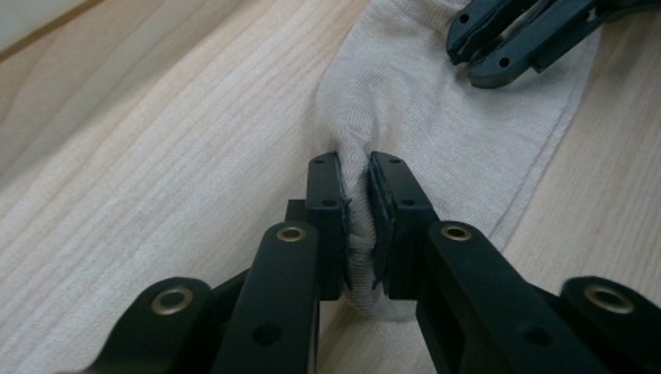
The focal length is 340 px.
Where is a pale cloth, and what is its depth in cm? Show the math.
Position in the image: (474, 136)
Edge pixels: (318, 90), (529, 199)
Apparent size = √((529 − 318)² + (199 − 90)²) = 237 px
True size ≈ 8.6 cm
Depth = focal length × true size / apparent size = 340 × 8.6 / 237 = 12.3 cm
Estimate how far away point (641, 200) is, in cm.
12.8
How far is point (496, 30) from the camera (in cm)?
12.5
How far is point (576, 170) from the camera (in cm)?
13.0
